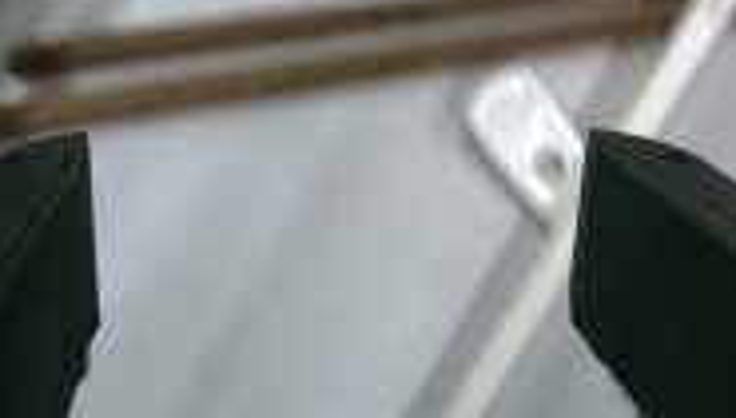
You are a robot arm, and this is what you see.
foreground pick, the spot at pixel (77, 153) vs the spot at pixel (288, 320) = the spot at pixel (77, 153)
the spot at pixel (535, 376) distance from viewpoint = 17.7 cm
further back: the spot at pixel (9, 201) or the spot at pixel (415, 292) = the spot at pixel (415, 292)
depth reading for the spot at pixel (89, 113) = 17.0 cm
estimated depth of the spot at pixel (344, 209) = 17.7 cm
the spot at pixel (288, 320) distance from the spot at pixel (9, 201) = 9.8 cm
